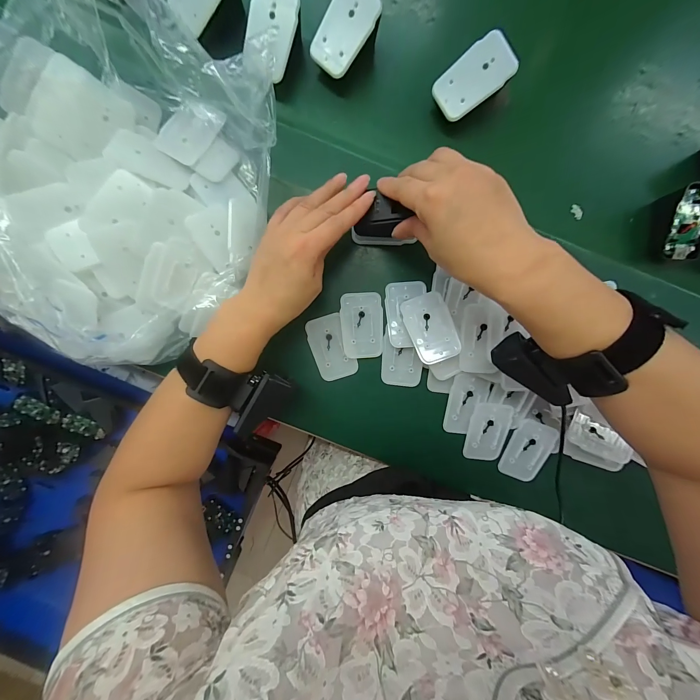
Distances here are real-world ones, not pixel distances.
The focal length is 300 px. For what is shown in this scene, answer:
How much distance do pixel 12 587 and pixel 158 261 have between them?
2.185ft

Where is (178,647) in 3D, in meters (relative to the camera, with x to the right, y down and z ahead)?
(-0.091, 0.158, 0.159)

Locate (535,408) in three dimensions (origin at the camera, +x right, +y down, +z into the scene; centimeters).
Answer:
(20.5, 6.5, 33.1)

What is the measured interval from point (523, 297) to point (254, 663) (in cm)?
24.5

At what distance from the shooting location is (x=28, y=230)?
255 mm

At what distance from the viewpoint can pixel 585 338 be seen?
191mm

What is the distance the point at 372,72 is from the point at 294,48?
0.08m

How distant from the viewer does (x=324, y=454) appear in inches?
18.38

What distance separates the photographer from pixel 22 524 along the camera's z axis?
1.729ft

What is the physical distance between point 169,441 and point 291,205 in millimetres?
233

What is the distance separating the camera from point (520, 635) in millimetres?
167

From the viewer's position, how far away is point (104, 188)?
10.50 inches

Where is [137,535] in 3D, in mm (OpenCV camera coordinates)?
(-154, 134, 216)

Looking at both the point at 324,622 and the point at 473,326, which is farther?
the point at 473,326

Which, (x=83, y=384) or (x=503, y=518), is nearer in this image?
(x=503, y=518)

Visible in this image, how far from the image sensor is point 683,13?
0.38 meters

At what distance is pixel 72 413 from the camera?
19.45 inches

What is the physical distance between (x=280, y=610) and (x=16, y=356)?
55.9 cm

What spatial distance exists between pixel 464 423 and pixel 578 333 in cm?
16.5

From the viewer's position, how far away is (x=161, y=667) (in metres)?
0.15

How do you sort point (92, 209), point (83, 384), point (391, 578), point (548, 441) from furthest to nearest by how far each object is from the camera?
point (83, 384), point (548, 441), point (92, 209), point (391, 578)

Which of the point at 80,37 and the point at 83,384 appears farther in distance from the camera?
the point at 83,384

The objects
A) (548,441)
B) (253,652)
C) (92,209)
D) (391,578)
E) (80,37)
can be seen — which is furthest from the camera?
(548,441)
